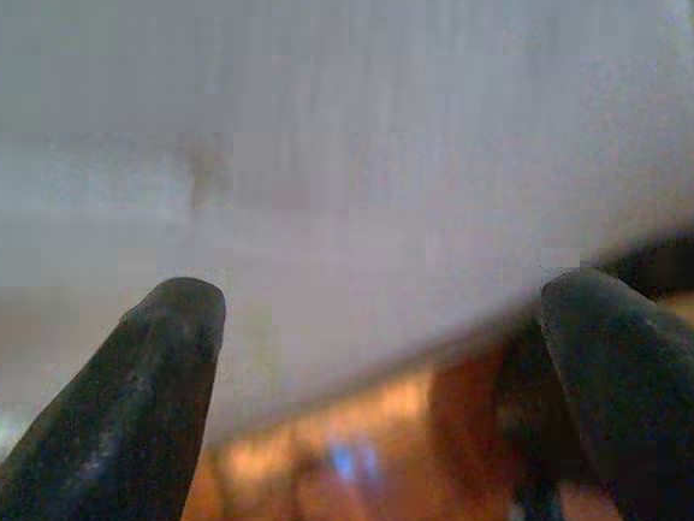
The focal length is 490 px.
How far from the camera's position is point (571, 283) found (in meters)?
0.09

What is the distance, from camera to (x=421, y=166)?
0.578 ft

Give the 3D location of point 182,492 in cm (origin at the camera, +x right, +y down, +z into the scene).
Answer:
(-2.6, 3.6, 7.5)

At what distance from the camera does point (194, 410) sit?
0.08 meters

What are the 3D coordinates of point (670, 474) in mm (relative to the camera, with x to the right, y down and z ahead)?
(43, 29, 63)

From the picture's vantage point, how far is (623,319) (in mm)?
76

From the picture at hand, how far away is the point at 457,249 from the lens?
27.3 centimetres

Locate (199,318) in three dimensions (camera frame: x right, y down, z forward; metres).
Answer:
(-0.026, 0.010, 0.084)

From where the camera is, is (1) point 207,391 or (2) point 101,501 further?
(1) point 207,391

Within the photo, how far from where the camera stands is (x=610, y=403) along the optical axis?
7.5cm

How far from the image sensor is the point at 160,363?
0.07m

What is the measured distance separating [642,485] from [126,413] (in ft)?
0.24

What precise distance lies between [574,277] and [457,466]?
82.3 cm

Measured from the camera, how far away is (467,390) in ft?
2.82

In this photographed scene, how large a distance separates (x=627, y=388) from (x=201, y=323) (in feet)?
0.23

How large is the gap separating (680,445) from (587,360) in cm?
2.2

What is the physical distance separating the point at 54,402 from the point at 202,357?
2.5 cm

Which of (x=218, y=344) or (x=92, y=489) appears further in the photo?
(x=218, y=344)

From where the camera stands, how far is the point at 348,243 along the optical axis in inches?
8.45
